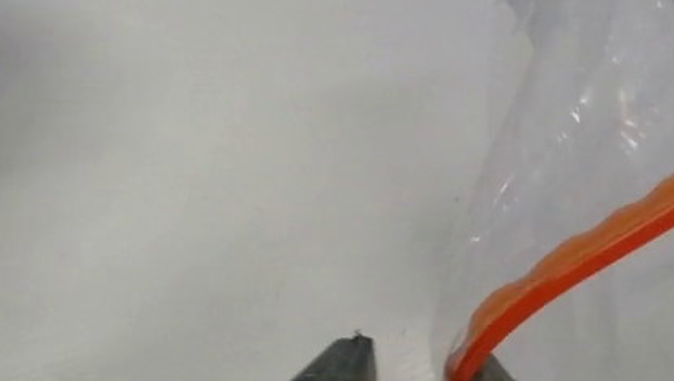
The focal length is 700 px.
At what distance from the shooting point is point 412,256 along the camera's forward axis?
46.2 cm

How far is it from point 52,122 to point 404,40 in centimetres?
26.7

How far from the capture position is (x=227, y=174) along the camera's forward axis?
45.5 cm

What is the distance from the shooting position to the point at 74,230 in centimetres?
40.8

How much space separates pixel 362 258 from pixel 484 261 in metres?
0.089

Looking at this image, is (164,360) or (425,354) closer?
(164,360)

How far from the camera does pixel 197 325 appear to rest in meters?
0.397

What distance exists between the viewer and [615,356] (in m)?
0.466

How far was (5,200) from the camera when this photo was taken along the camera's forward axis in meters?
0.406

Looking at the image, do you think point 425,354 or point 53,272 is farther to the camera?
point 425,354

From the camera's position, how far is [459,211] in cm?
49.4

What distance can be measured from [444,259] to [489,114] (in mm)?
145

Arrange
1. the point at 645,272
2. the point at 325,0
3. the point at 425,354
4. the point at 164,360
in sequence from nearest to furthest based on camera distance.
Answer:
the point at 164,360 < the point at 425,354 < the point at 645,272 < the point at 325,0

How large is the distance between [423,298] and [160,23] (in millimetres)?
255

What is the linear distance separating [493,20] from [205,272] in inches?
13.93

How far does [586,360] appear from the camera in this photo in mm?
456

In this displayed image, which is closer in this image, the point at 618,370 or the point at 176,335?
the point at 176,335

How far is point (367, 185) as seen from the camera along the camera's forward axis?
0.482 m

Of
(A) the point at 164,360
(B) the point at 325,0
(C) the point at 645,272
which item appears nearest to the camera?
(A) the point at 164,360

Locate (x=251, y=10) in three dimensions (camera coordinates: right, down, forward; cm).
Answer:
(-5.8, -12.8, 53.7)

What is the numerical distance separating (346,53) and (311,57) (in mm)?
29

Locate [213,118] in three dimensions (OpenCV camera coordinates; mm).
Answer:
(-77, -45, 475)

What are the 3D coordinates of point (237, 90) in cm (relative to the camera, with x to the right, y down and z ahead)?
(-6.4, -6.5, 49.3)
